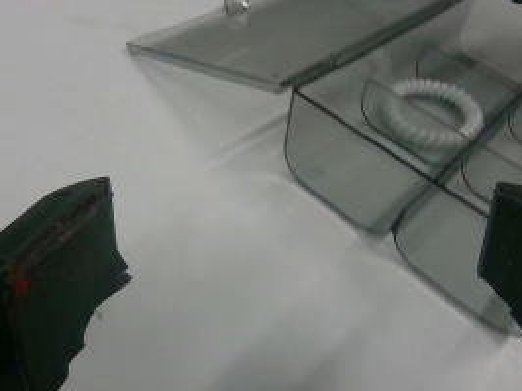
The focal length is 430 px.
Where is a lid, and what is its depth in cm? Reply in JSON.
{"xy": [277, 38], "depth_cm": 28.2}
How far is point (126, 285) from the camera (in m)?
0.155
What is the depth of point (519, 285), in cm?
8.1
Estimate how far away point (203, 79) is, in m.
0.244
